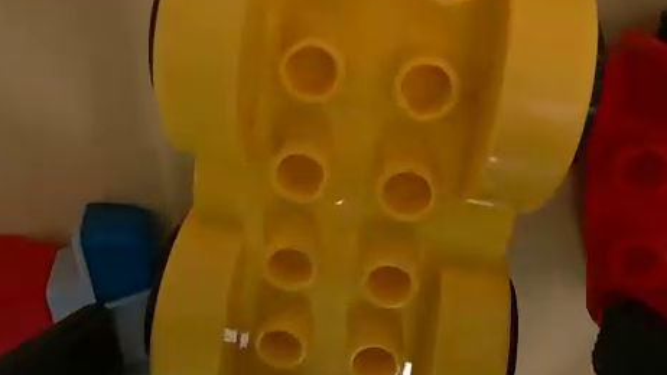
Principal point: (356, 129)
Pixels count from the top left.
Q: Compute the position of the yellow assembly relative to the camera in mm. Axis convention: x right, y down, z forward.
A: [3, -9, 80]
